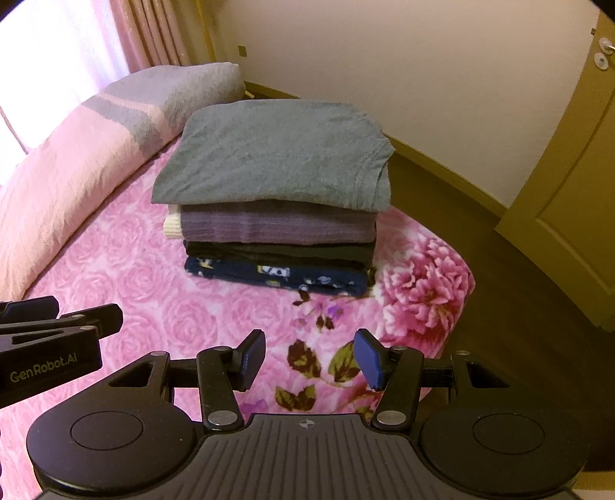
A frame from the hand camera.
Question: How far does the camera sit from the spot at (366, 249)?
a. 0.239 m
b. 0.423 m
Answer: b. 0.423 m

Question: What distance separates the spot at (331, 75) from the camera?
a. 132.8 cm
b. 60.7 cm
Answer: a. 132.8 cm

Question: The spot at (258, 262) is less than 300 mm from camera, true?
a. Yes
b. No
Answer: b. No

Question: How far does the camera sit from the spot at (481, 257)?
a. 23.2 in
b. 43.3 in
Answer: b. 43.3 in

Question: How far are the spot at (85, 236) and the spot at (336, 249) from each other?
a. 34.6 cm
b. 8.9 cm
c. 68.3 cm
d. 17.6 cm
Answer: c. 68.3 cm

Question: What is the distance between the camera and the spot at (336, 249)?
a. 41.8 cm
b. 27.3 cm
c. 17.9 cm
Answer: a. 41.8 cm

